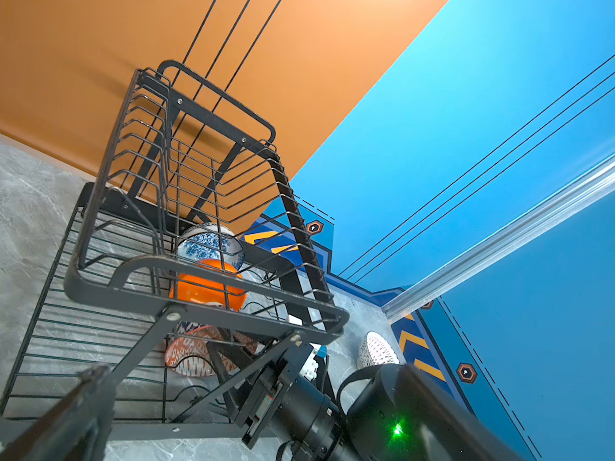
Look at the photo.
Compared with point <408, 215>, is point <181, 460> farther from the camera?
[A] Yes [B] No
[B]

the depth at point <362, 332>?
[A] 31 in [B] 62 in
[A]

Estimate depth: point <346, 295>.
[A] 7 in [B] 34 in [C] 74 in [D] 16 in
[B]

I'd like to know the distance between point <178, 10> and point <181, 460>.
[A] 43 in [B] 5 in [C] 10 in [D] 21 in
[D]

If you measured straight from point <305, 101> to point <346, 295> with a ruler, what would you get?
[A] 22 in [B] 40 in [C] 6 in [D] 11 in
[A]

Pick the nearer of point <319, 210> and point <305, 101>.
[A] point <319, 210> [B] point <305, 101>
[B]

